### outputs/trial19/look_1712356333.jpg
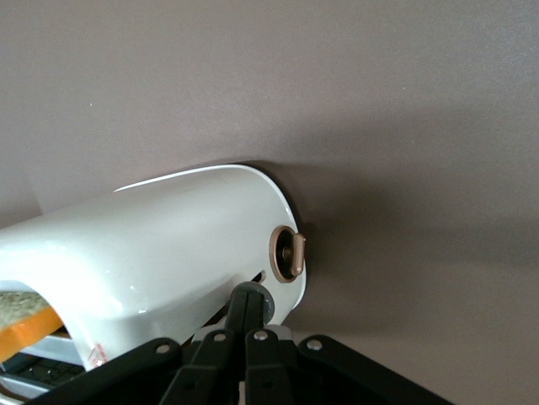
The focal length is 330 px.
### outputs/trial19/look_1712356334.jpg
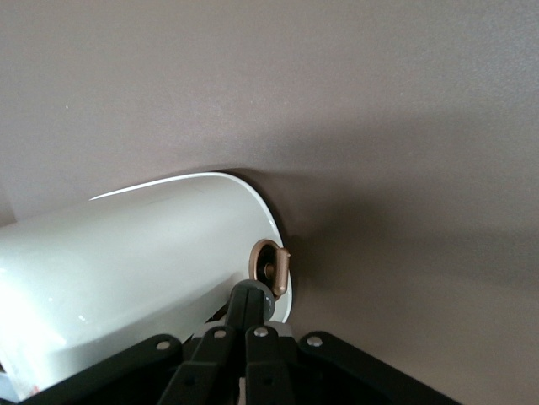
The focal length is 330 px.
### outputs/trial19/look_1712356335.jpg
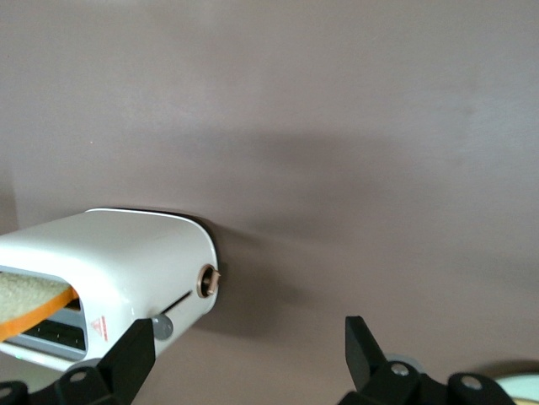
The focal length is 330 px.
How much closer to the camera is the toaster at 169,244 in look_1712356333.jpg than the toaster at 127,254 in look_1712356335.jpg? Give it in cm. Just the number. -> 14.6
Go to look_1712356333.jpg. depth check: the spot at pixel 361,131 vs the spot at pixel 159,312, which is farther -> spot at pixel 361,131
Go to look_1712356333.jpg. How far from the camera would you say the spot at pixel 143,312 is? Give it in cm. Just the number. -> 13.5
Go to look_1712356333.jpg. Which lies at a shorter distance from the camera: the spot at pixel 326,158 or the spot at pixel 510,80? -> spot at pixel 510,80
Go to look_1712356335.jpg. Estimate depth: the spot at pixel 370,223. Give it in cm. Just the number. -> 34.8
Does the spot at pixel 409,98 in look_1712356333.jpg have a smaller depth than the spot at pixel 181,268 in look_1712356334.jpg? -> no
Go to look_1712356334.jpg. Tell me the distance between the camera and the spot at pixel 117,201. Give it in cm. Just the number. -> 18.1
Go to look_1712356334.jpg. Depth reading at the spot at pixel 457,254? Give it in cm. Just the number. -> 19.3
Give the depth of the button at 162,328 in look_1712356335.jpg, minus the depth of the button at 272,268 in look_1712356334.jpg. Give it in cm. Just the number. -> 7.8
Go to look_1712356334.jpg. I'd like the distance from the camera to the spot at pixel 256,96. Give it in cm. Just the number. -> 22.3
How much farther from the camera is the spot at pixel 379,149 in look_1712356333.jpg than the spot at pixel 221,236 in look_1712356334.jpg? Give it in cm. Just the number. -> 3.6
